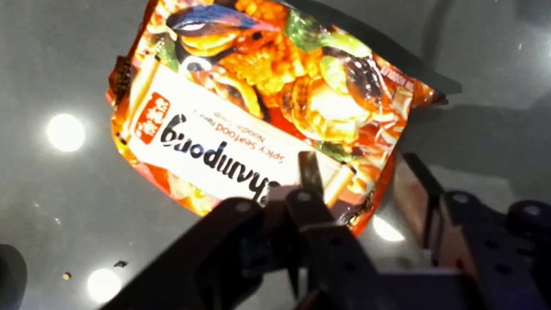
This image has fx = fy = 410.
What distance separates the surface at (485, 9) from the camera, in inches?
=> About 8.5 inches.
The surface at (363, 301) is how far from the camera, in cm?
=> Roughly 7.6 centimetres from the viewpoint.
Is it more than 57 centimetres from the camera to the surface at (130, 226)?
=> no
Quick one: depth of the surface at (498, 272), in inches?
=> I'd estimate 3.4 inches.
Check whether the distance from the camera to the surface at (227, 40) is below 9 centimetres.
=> no
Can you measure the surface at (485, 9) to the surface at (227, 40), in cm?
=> That's roughly 13.9 centimetres.
